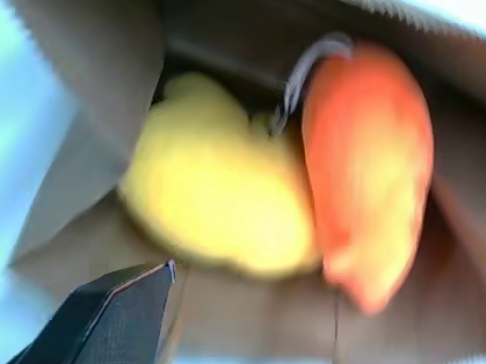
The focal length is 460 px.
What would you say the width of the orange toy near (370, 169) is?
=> Roughly 4.4 centimeters.
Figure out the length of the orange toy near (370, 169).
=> About 9.9 centimeters.
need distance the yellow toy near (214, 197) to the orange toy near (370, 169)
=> 5.7 centimeters
